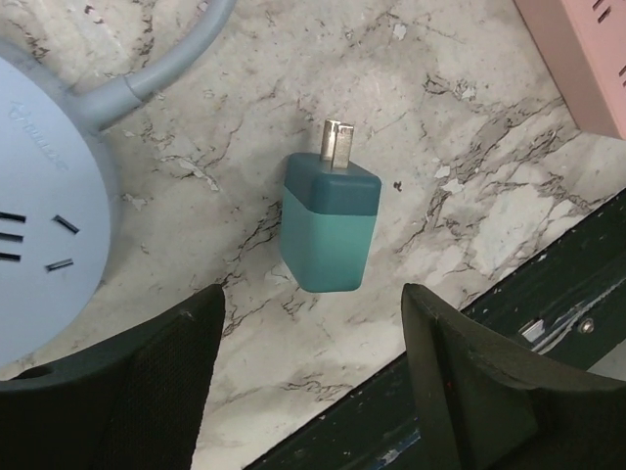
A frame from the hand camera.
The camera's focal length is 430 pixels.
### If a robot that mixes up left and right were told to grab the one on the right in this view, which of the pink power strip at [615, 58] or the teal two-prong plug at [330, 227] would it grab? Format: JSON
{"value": "the teal two-prong plug"}

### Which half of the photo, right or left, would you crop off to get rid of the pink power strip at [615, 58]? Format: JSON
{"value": "right"}

